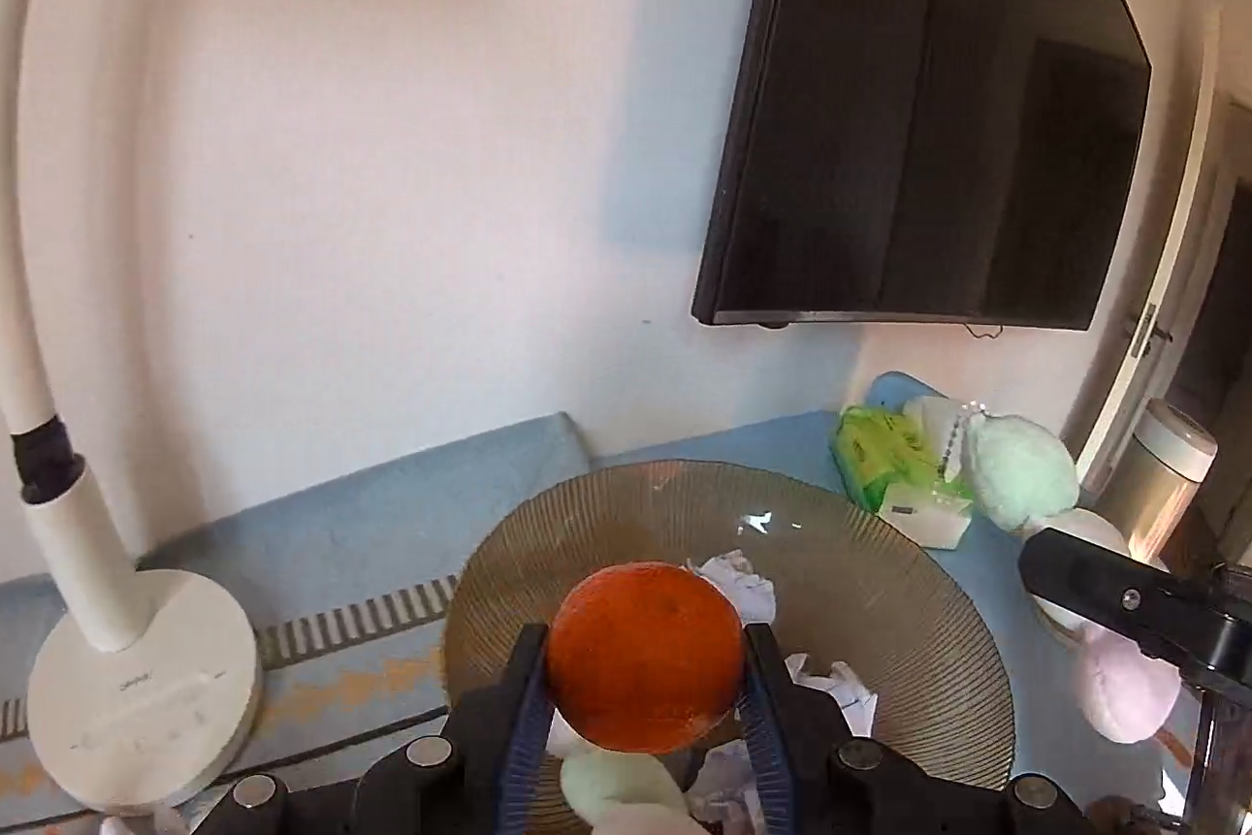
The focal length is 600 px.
Poking the white desk lamp so it drifts toward the orange @ [645, 646]: right or left side, as the camera sees it?
left
Which way, left or right in the camera's view, would the white desk lamp move if kicked on the side turned toward the orange @ [645, 646]?
left
